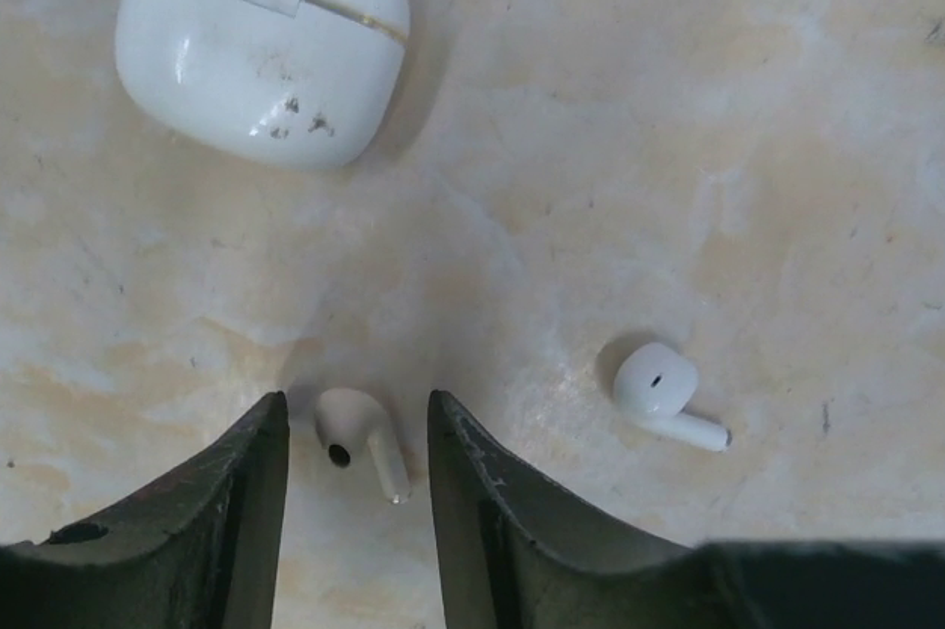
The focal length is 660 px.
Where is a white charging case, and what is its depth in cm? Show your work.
Location: (261, 30)
Edges: (116, 58), (402, 58)
Size in pixels = 402 − 116 = 286 px
True size ≈ 5.4 cm
Distance from the camera = focal length × true size ÷ size in pixels = 660 × 5.4 ÷ 286 = 12.5 cm
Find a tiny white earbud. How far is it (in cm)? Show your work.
Location: (657, 377)
Edges: (661, 434), (692, 364)
Size in pixels = √((692 − 661)² + (434 − 364)²) = 77 px
True size ≈ 1.7 cm
Distance from the camera = focal length × true size ÷ size in pixels = 660 × 1.7 ÷ 77 = 14.6 cm
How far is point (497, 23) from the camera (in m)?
0.14
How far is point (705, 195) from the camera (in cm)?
14.0
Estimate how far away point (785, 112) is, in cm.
13.6
